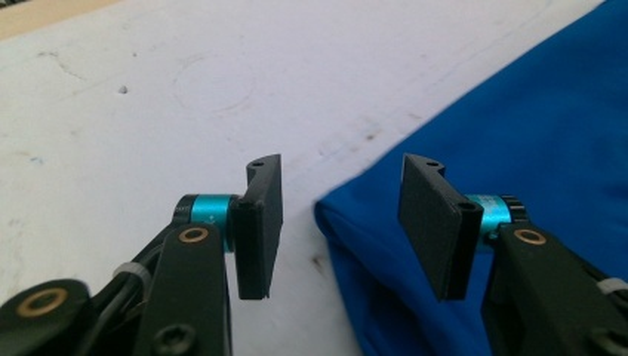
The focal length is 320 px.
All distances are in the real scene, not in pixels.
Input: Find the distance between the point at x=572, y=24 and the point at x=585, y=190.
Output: 149 mm
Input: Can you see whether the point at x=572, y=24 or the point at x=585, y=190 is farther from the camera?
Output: The point at x=572, y=24
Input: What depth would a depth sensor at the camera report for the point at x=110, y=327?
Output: 59 mm
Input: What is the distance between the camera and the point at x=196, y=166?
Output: 168 mm
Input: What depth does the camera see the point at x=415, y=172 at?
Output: 98 mm
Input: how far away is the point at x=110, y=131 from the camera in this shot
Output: 178 mm
